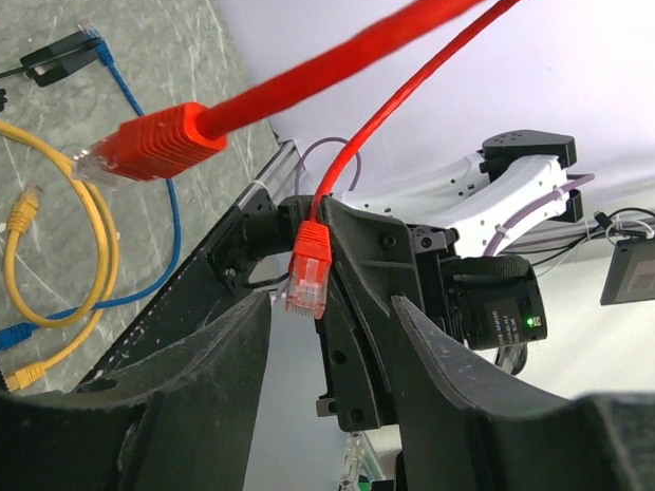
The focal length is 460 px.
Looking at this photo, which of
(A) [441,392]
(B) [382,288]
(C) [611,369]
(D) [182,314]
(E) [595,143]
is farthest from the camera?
(C) [611,369]

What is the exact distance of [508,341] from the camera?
11.69 inches

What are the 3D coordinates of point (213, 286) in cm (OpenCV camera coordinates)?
(-14.0, 5.1, 57.1)

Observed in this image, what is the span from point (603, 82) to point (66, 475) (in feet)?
2.781

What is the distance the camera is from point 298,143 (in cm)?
88.3

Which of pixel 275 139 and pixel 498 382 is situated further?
pixel 275 139

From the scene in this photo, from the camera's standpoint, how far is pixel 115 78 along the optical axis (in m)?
0.486

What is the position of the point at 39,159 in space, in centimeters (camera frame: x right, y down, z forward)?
(-24.1, -7.2, 39.1)

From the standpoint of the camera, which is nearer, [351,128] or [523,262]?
[523,262]

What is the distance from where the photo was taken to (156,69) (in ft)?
1.816

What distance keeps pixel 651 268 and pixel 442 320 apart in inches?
28.10

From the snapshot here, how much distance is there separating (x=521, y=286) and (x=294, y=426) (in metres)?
0.501

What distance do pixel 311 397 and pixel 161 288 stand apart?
368 millimetres

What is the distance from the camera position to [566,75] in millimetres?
706

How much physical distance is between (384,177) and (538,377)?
2.502 feet

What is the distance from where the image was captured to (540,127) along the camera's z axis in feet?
2.490

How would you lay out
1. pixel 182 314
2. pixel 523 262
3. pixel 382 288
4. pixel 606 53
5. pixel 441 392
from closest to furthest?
pixel 441 392
pixel 382 288
pixel 523 262
pixel 182 314
pixel 606 53

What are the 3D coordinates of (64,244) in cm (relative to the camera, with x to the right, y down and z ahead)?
(-22.4, -0.1, 39.7)

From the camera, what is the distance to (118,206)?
18.12 inches

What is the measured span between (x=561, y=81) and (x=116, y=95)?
0.647 meters

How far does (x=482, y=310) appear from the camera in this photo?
298 millimetres

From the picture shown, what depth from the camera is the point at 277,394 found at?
2.173 feet

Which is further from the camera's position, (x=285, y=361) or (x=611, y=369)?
(x=611, y=369)
